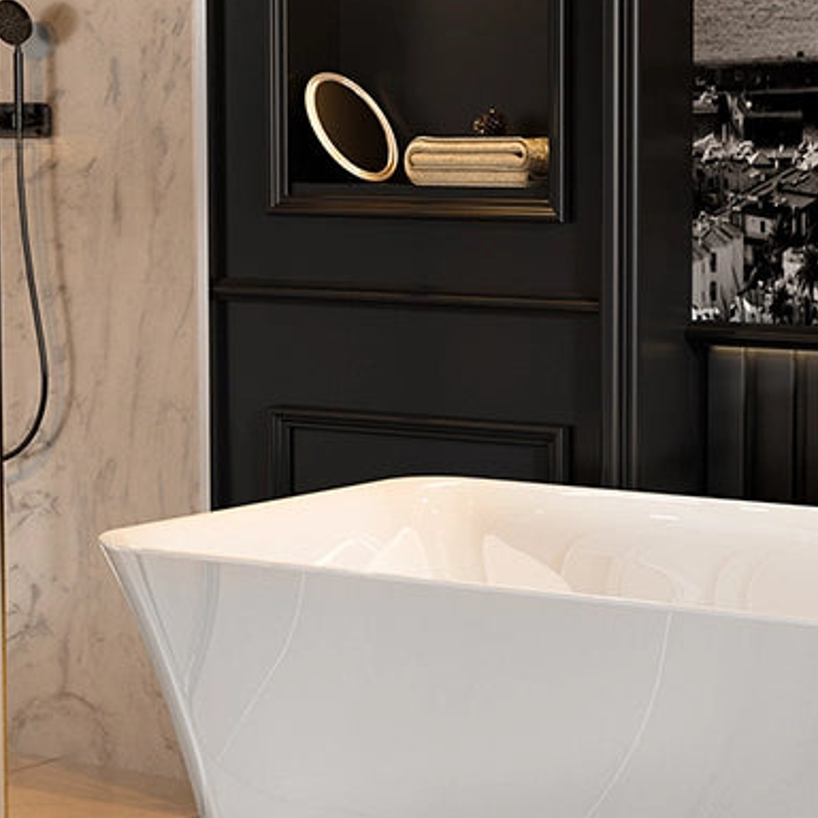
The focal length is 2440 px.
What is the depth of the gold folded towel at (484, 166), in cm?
438.7
